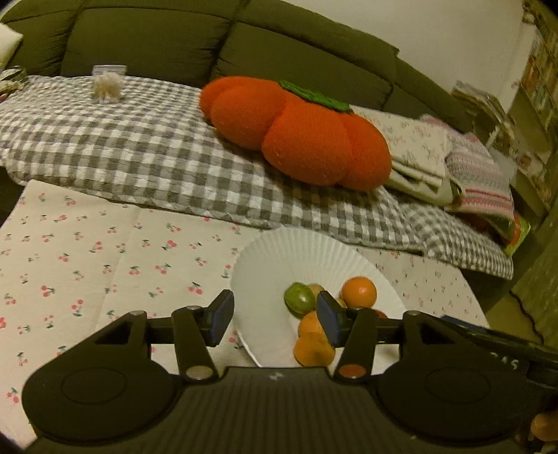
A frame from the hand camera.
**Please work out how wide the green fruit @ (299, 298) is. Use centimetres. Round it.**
~3 centimetres

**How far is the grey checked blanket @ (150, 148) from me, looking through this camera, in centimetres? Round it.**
~31 centimetres

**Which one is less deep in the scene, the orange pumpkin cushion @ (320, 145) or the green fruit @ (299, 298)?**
the green fruit

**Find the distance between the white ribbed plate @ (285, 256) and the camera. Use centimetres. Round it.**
~29 centimetres

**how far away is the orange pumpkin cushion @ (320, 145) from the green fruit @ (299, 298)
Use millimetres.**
~201 millimetres

